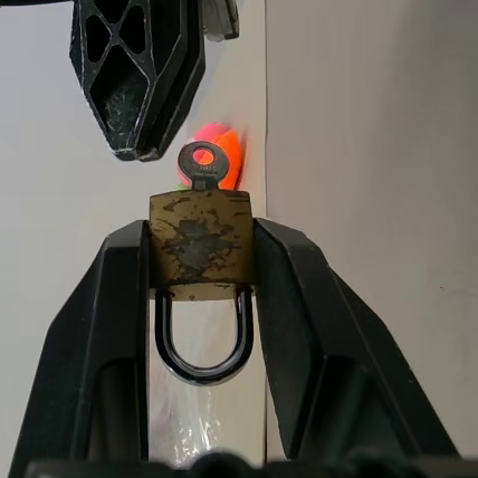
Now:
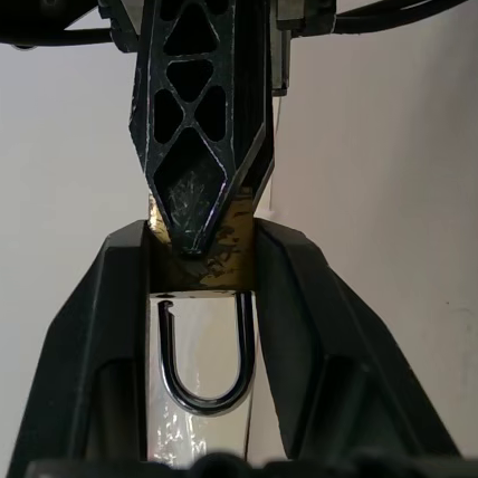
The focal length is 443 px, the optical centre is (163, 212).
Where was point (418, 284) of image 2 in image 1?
[407, 275]
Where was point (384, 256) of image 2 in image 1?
[374, 251]
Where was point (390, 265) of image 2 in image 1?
[380, 259]
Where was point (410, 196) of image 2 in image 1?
[391, 189]
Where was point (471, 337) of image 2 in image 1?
[462, 321]
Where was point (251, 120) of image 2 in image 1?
moved
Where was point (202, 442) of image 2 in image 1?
hidden
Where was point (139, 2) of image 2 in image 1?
moved
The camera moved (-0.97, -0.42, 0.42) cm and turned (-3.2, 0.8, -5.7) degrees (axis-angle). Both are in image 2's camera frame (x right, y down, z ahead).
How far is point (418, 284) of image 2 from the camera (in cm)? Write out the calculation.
Same point in image 1: (407, 275)
Lens distortion: small
Without the rotation = (407, 275) rotated by (3.2, -0.8, 5.7) degrees = (391, 273)
Shift in x = 391 - 418 = -27 px
Pixels from centre = 391 - 163 = 228 px
Depth = (focal length * move right - pixels from centre * move ahead) / shift = (443 * (-0.97) - 228 * 0.42) / (-27) = (-429.71 - 95.76) / (-27) = -525.47 / (-27) = 19.5 cm
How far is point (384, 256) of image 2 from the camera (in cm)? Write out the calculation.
Same point in image 1: (374, 251)
Lens distortion: small
Without the rotation = (374, 251) rotated by (3.2, -0.8, 5.7) degrees = (362, 246)
Shift in x = 362 - 384 = -22 px
Pixels from centre = 362 - 163 = 199 px
Depth = (focal length * move right - pixels from centre * move ahead) / shift = (443 * (-0.97) - 199 * 0.42) / (-22) = (-429.71 - 83.58) / (-22) = -513.29 / (-22) = 23.3 cm
